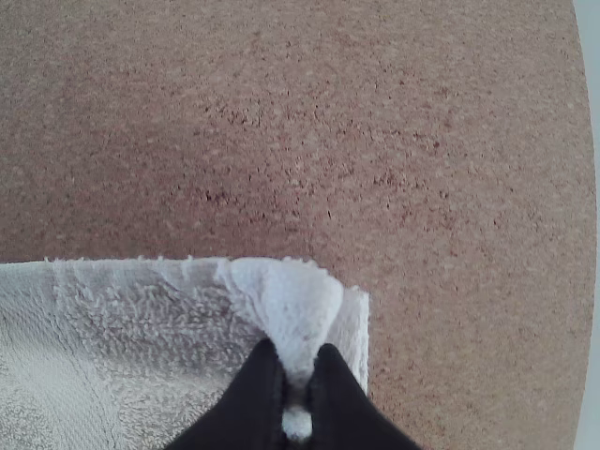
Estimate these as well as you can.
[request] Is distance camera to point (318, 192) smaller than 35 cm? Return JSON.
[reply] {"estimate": true}
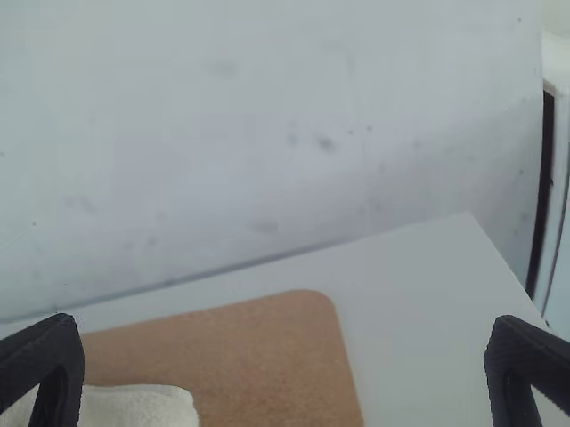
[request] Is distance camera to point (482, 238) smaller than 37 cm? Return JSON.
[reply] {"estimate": false}
